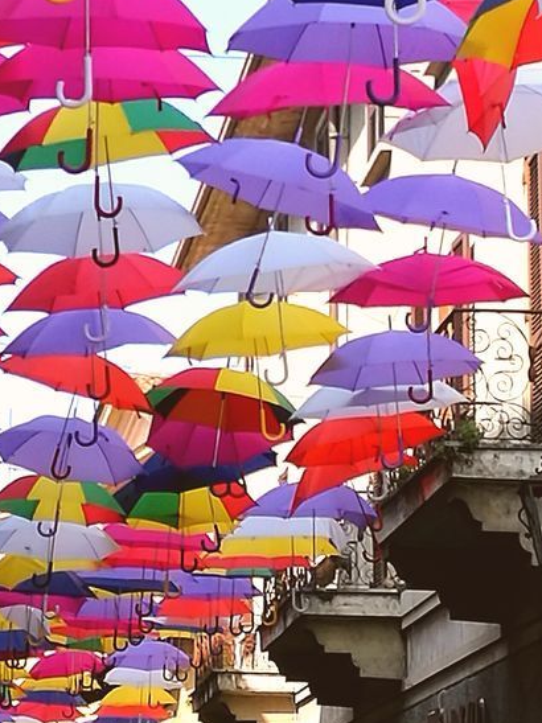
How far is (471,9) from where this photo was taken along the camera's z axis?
12.1m

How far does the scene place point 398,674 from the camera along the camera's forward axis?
24.5 m

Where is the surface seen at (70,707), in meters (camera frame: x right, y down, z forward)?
(-3.47, 5.99, 41.94)

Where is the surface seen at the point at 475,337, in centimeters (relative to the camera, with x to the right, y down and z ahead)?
(157, -19, 1860)

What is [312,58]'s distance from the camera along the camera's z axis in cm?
1198

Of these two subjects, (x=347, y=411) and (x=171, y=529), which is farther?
(x=171, y=529)

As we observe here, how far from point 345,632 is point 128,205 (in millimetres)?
9599

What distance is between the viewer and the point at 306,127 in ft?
101

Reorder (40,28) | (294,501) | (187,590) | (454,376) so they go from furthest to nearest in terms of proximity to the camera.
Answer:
(187,590) > (294,501) > (454,376) > (40,28)

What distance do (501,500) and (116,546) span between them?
28.9ft

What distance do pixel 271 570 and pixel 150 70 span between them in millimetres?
13185

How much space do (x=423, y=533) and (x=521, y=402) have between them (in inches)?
51.8

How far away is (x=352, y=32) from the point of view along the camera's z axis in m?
12.1

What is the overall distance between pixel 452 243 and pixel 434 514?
237 inches

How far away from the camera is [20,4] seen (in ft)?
37.1

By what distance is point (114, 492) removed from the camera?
2383 centimetres

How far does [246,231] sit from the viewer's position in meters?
36.6

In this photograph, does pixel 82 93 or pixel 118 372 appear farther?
pixel 118 372

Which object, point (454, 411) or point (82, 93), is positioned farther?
point (454, 411)

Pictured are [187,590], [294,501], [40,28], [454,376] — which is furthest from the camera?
[187,590]

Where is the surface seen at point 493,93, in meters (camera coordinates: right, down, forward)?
(1.07, -1.29, 11.55)

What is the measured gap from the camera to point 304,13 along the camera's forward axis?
39.7 feet

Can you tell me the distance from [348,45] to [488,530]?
575 cm
